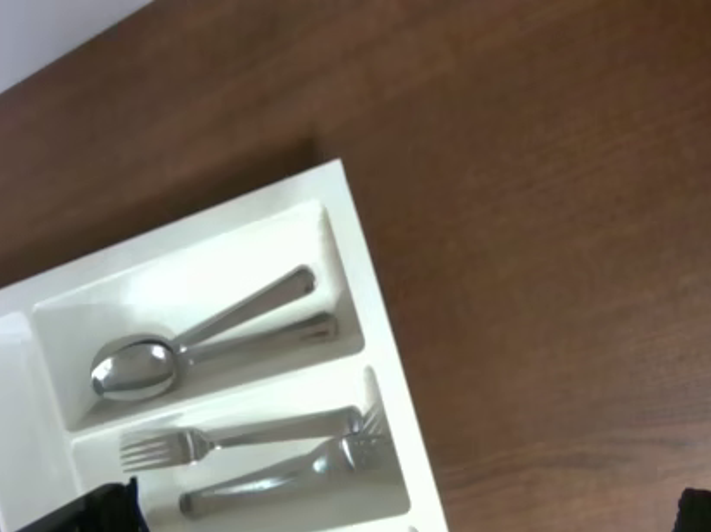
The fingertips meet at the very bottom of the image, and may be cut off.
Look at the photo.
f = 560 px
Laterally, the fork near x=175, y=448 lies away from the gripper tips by 17.4 centimeters to the left.
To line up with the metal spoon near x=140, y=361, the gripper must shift left.
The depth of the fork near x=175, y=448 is 42.4 centimeters.
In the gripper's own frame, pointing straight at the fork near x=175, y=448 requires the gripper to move down.
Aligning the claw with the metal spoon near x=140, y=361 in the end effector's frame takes 19.7 centimeters to the left and 13.7 centimeters down.
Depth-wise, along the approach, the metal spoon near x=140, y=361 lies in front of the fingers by 28.9 centimeters.
